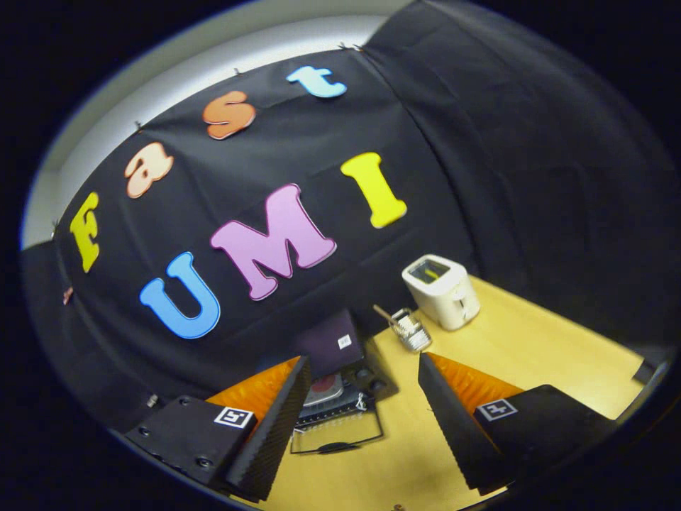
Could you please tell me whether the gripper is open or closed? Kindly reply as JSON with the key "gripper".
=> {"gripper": "open"}
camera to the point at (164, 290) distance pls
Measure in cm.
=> 67.4
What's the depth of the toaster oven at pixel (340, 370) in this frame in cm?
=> 39.5
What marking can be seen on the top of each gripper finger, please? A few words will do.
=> A black-and-white square marker
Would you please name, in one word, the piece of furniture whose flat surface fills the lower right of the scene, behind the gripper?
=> Table
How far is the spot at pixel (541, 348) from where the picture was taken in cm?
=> 32.0
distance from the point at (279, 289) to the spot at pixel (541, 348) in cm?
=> 79.1
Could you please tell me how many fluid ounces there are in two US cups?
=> There are 16 US fluid ounces in two US cups.
